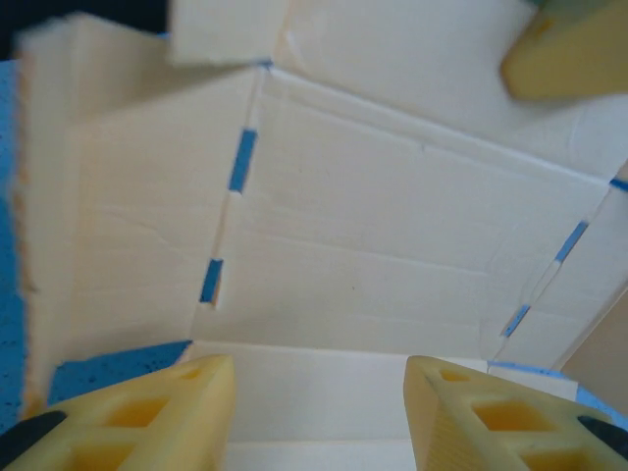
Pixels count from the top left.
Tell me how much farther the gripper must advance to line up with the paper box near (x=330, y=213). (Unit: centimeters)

4.8

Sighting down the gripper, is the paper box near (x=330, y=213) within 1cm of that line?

No.

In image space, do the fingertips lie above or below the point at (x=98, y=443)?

Above.

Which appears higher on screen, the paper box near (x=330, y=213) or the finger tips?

The paper box near (x=330, y=213).

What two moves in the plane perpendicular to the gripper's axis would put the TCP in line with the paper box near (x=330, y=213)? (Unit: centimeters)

right 0.3; up 2.2

